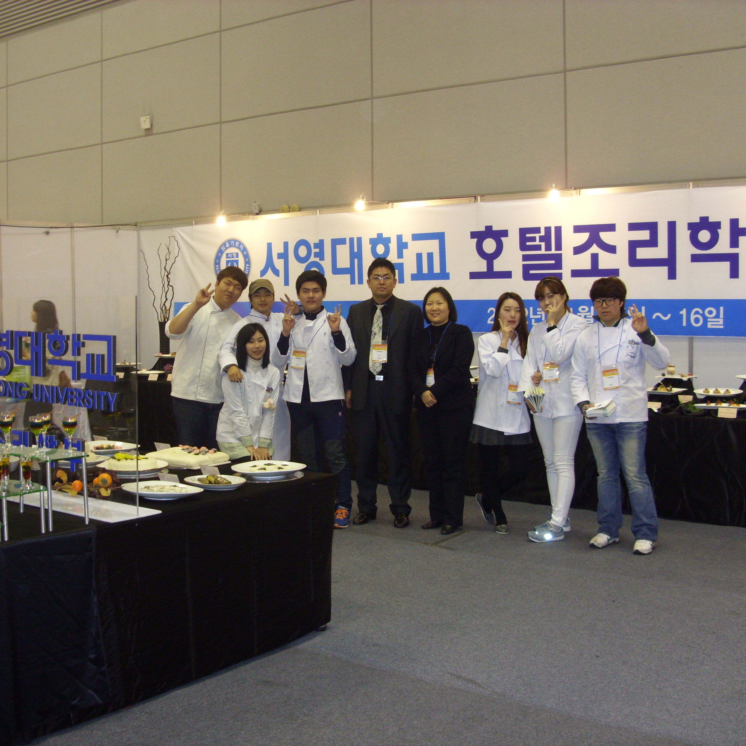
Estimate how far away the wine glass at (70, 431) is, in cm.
400.0
